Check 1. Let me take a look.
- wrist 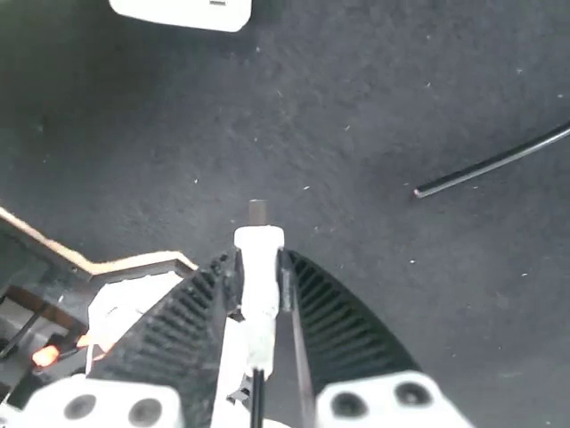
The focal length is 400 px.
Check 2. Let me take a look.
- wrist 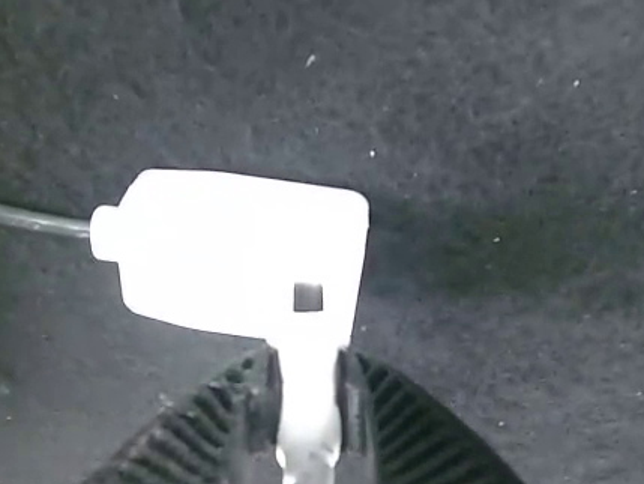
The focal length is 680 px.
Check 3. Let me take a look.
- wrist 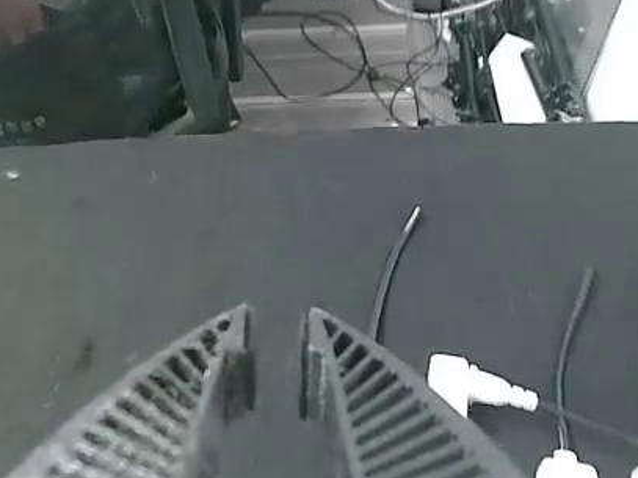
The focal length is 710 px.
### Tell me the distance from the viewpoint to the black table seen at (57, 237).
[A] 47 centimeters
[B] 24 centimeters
A

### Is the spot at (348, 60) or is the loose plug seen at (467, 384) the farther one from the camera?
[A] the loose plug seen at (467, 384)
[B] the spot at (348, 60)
B

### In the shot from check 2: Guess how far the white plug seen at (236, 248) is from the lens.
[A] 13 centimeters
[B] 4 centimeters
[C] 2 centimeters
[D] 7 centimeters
A

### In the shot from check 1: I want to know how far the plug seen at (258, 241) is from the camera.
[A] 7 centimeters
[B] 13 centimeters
B

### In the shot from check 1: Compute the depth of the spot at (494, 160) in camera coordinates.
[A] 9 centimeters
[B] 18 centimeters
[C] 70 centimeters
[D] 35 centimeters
B

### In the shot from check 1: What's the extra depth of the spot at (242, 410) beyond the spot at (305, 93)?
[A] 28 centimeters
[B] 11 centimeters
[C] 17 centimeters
B

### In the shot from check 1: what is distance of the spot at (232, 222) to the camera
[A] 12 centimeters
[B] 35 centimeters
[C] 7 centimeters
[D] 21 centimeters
D

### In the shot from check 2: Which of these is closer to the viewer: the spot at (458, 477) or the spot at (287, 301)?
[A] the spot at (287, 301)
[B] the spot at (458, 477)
B

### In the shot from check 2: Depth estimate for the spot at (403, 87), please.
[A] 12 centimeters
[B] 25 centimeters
A

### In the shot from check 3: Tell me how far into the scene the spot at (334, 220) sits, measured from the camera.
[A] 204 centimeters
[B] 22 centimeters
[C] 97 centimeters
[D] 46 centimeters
D

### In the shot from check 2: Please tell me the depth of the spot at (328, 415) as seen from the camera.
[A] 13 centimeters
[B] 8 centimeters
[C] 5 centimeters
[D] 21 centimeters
A

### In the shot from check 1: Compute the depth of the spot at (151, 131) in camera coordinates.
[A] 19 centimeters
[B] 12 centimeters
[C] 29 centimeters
A

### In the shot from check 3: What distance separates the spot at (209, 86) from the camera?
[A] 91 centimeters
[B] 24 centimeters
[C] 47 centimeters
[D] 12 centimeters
A

